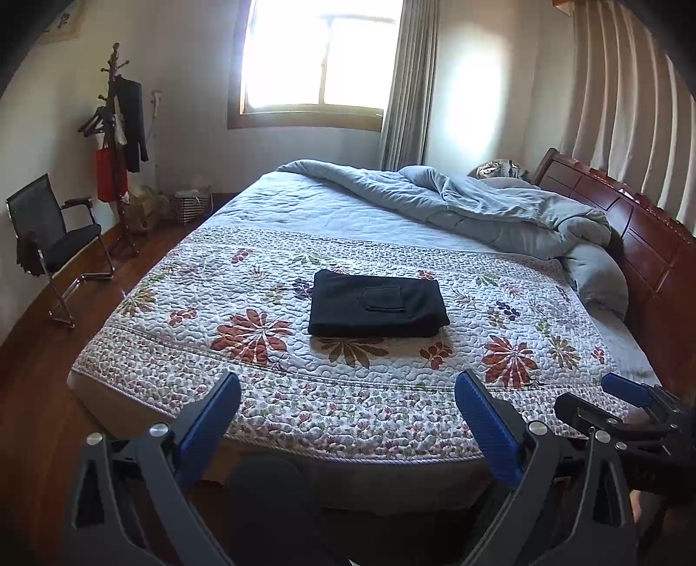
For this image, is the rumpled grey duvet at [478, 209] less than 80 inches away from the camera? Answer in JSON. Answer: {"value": true}
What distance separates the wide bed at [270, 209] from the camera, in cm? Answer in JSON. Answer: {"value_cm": 119.8}
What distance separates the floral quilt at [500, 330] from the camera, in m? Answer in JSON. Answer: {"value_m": 0.643}
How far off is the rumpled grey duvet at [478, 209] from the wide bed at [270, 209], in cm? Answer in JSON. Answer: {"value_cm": 98.7}
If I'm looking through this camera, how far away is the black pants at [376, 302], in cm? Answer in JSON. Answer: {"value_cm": 63.6}
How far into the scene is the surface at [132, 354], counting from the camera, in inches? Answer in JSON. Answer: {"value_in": 17.8}
